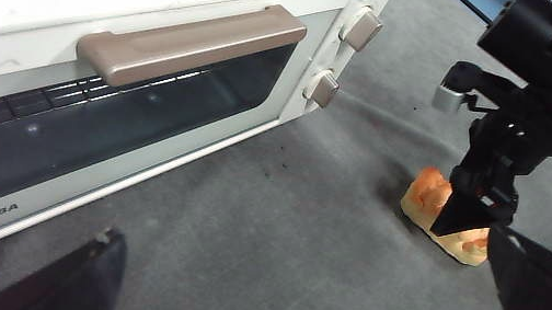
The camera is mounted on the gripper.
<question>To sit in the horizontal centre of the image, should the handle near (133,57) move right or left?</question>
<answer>Right</answer>
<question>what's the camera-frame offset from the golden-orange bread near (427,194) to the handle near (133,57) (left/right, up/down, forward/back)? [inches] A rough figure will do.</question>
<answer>Left by 8 in, then up by 4 in, then back by 11 in</answer>
